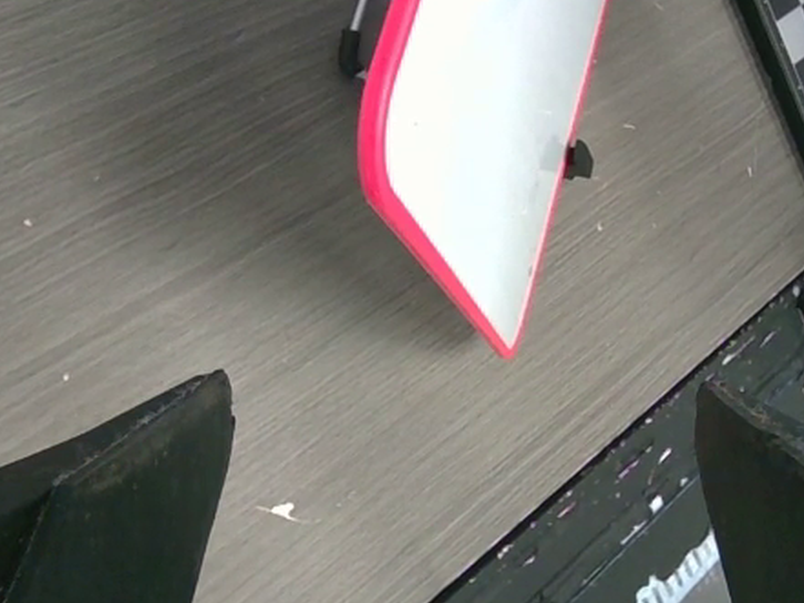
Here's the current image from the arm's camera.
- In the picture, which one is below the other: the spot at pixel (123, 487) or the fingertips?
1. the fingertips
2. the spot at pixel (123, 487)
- 2. the spot at pixel (123, 487)
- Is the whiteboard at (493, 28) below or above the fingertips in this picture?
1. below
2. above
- 2. above
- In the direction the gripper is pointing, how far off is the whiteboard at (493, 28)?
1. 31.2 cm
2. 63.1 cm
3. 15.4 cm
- 3. 15.4 cm
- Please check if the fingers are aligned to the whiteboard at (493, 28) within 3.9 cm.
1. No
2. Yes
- 2. Yes
